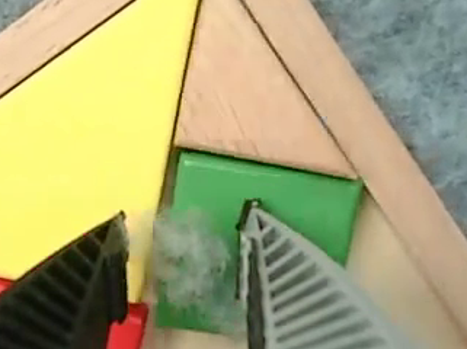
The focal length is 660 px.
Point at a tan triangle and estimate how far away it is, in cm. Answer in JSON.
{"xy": [243, 106], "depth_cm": 12.3}
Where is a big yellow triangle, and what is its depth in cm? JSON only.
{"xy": [69, 150], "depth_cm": 12.7}
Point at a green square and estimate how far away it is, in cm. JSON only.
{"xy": [317, 205], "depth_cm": 12.5}
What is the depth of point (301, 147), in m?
0.12
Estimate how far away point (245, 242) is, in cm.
12.0
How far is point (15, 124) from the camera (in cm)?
12.7
